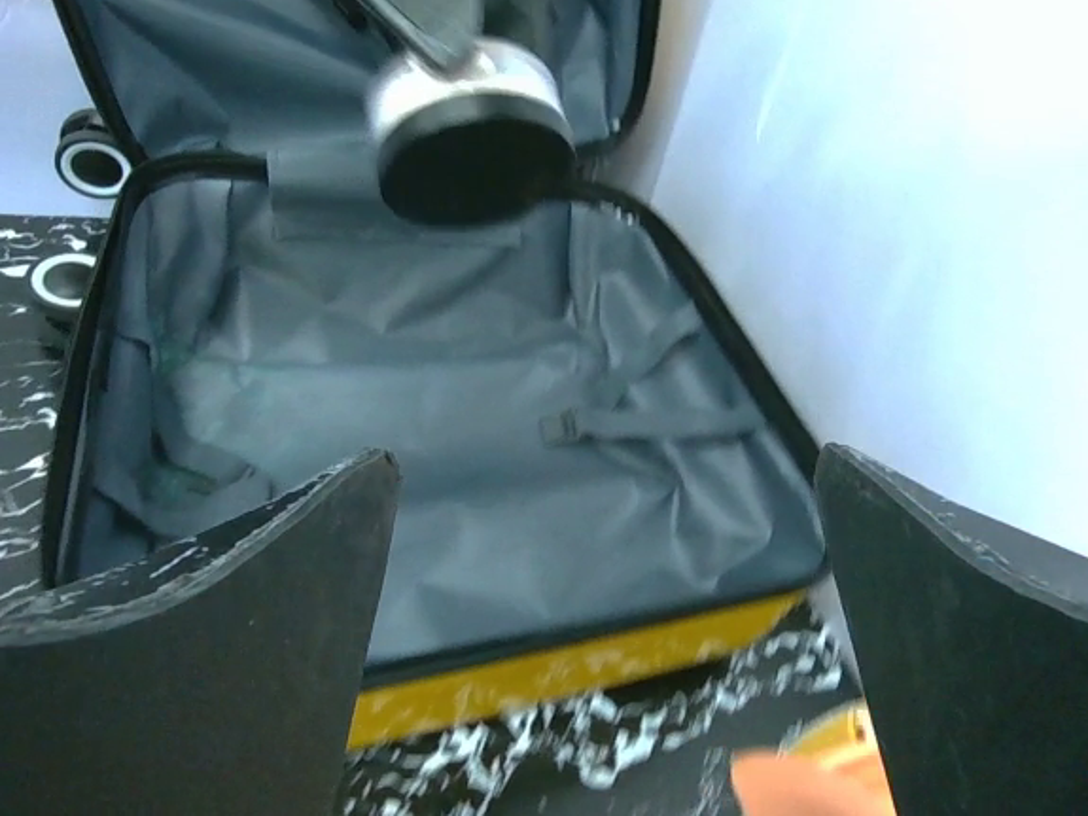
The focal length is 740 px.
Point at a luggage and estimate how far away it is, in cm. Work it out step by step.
Pixel: (608, 523)
Edge pixels: (74, 332), (719, 300)
Span in pixels = sqrt((719 - 74)^2 + (332 - 300)^2) = 646 px
Real span ≈ 41.9 cm
Distance = focal length * real span / span in pixels = 740 * 41.9 / 646 = 48.0 cm
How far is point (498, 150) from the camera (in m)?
0.221
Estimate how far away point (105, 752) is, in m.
0.065
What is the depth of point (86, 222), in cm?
60.8
